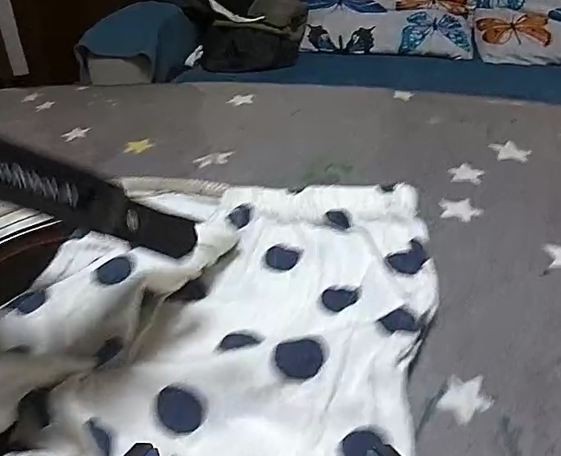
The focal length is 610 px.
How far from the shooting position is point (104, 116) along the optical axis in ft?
1.740

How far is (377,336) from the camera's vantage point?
0.838 ft

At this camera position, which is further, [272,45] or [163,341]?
[272,45]

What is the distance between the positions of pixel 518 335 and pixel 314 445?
0.110 metres

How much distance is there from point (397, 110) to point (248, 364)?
0.961ft

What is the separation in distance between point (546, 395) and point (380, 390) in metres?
0.070

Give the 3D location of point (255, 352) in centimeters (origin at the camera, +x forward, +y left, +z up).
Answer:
(25.3, 1.0, -5.2)

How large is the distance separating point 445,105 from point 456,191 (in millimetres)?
140

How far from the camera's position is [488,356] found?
0.246m

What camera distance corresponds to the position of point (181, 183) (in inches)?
15.85

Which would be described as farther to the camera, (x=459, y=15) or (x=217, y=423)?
(x=459, y=15)

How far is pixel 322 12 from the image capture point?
1.681m

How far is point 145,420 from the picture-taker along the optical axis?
22.2cm

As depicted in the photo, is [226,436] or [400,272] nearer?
[226,436]

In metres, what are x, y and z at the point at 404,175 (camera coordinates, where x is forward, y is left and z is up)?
(0.383, -0.079, 0.034)

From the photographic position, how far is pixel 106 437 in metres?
0.213

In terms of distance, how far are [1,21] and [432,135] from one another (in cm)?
268.4

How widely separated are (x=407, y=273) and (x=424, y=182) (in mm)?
101

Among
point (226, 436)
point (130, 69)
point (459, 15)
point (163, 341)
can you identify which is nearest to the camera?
point (226, 436)

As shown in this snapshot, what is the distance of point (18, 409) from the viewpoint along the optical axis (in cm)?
21.8

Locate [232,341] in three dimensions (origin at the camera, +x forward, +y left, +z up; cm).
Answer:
(26.3, 2.1, -5.0)

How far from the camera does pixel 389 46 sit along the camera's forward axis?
1.581 metres

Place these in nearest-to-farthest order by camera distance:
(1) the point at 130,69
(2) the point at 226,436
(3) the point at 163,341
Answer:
1. (2) the point at 226,436
2. (3) the point at 163,341
3. (1) the point at 130,69
